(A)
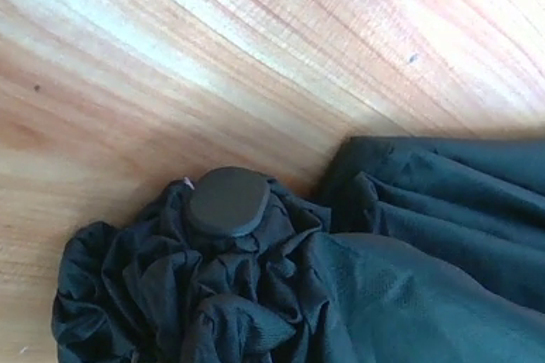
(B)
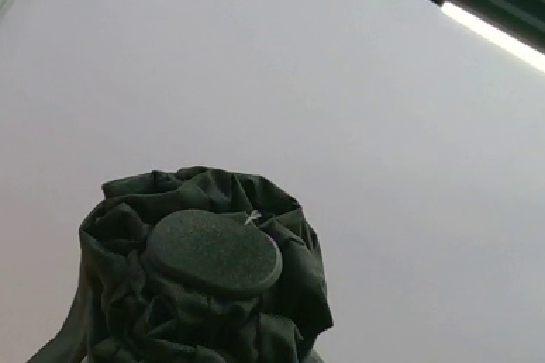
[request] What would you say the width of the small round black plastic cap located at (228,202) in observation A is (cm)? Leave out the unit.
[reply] 1.5
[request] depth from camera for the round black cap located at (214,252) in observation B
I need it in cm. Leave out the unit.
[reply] 10.8
